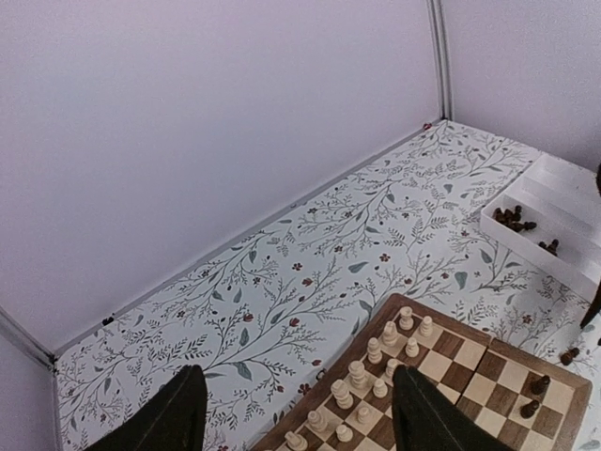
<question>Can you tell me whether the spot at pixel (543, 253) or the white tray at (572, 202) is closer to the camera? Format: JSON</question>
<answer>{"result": "spot at pixel (543, 253)"}</answer>
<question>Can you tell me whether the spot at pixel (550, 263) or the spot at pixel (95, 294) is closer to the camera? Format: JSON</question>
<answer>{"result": "spot at pixel (550, 263)"}</answer>
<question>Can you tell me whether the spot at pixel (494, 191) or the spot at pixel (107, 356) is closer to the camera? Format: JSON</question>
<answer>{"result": "spot at pixel (107, 356)"}</answer>
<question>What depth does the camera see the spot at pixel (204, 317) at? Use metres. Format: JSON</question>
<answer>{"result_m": 0.485}</answer>
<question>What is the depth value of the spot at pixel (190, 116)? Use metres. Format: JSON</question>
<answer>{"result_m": 0.501}</answer>
